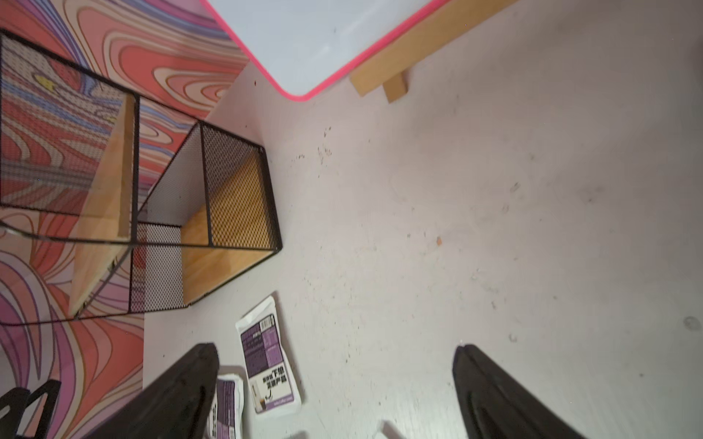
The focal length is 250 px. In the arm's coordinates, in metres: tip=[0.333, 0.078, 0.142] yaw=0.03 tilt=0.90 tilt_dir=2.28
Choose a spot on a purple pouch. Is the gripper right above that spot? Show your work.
Purple pouch: at (268, 365)
Spot straight below the gripper: (445, 313)
Error right in the image ≈ -0.215 m
Error up in the image ≈ -0.079 m
Image right, in the arm's axes = (cos(yaw), sin(yaw)) = (cos(0.03), sin(0.03)) = (1.000, 0.030)
Image up, in the arm's axes = (-sin(yaw), cos(yaw)) = (-0.030, 1.000)
Move = error right × image right + error up × image up = -0.215 × (1.000, 0.030) + (-0.079) × (-0.030, 1.000) = (-0.213, -0.085) m
Goal = tip + move = (0.333, 0.078) + (-0.213, -0.085) = (0.120, -0.007) m
Length of the move = √((-0.213)² + (-0.085)²) = 0.229 m
Lined up (within 0.02 m)? 0.229 ≥ 0.02, so no
